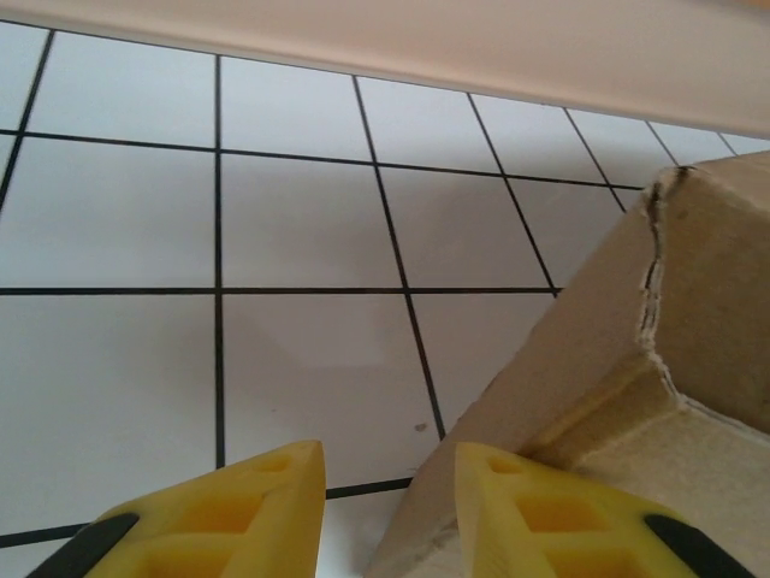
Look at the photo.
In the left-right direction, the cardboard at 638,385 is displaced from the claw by 3 centimeters right.
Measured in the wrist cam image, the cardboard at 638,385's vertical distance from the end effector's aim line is 3 centimeters up.
